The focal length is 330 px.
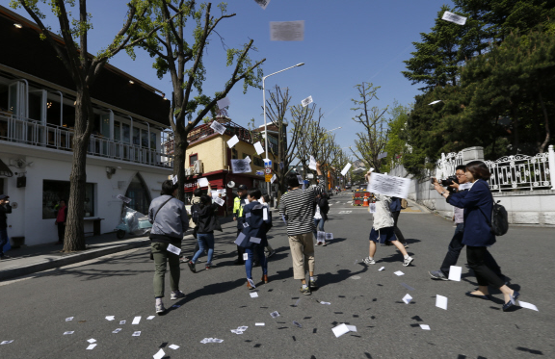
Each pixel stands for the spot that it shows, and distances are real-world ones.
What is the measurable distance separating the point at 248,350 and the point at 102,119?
18221 mm

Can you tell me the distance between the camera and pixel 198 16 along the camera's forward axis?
1384 cm

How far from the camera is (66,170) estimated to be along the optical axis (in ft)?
45.2

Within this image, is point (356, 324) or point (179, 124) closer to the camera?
point (356, 324)

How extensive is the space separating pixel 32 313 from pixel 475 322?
5700mm

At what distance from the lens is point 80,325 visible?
3.93 metres

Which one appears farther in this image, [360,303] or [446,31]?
[446,31]

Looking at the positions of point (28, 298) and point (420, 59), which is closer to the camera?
point (28, 298)

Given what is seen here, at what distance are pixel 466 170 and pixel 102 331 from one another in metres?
4.95

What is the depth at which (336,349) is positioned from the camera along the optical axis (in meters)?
3.09

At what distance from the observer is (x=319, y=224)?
987 cm

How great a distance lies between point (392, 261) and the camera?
6.82 m

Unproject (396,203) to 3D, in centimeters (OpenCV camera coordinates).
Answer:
(280, 57, 780)

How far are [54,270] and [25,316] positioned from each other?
4076 mm

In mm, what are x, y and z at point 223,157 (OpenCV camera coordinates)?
(-4892, -1977, 28981)

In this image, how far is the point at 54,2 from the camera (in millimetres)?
9300

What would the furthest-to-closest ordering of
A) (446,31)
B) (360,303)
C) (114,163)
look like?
(446,31)
(114,163)
(360,303)

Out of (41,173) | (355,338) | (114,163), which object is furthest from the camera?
(114,163)

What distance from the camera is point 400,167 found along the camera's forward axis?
37.2 meters

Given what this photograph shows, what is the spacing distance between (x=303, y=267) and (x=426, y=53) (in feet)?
87.0

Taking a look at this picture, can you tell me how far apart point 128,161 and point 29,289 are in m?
12.2

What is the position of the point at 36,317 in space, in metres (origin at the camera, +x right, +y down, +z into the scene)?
(-3.30, 1.88, 4.35)

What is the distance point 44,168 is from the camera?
12.8 metres
